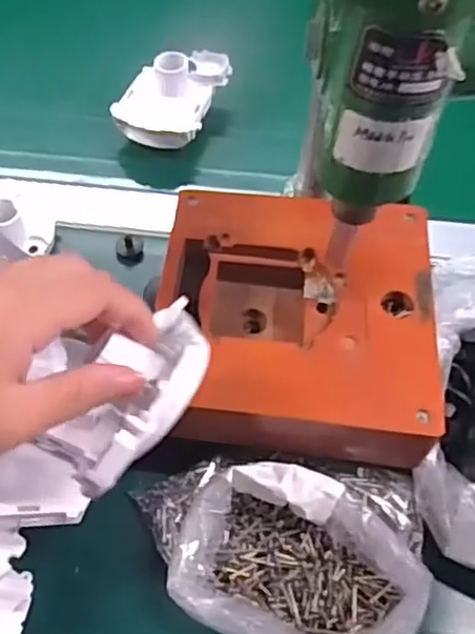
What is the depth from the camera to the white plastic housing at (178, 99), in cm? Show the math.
Opposite edges: (214, 52), (136, 143)
Physical size parallel to the image plane ≈ 9.7 cm
Apparent size = √((214 - 136)² + (143 - 52)²) = 120 px
Focal length ≈ 690 px
Distance from the camera = focal length × physical size / apparent size = 690 × 9.7 / 120 = 55.8 cm
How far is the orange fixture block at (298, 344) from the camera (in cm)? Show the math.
Opposite edges: (154, 305), (433, 305)
Physical size parallel to the image plane ≈ 16.5 cm
Apparent size = 433 - 154 = 279 px
Distance from the camera = focal length × physical size / apparent size = 690 × 16.5 / 279 = 40.8 cm
